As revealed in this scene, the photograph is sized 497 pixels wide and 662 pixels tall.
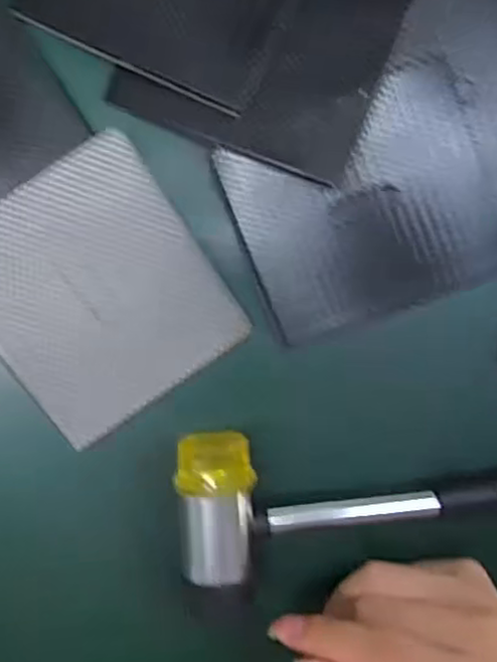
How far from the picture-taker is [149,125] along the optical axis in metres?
0.322

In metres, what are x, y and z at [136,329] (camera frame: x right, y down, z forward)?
(-0.051, -0.001, 0.324)

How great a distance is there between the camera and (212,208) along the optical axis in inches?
12.85

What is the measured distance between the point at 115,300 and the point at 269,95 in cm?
11.3

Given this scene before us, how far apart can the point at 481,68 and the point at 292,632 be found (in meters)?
0.255

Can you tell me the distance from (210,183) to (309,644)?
0.203 m

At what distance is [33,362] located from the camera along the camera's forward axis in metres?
0.320

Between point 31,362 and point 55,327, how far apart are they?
0.062ft

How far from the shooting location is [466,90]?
12.24 inches

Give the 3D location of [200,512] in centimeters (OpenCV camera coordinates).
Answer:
(-2.1, 7.9, 31.1)

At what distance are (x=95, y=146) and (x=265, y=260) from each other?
0.089 meters

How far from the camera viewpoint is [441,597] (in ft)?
0.990

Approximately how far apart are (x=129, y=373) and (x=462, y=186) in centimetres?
17.3

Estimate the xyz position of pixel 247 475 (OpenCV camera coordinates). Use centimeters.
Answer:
(0.0, 6.4, 31.6)

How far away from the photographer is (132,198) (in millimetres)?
314

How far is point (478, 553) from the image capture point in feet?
1.162

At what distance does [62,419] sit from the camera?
1.066 ft

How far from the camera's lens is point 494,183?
0.325 m
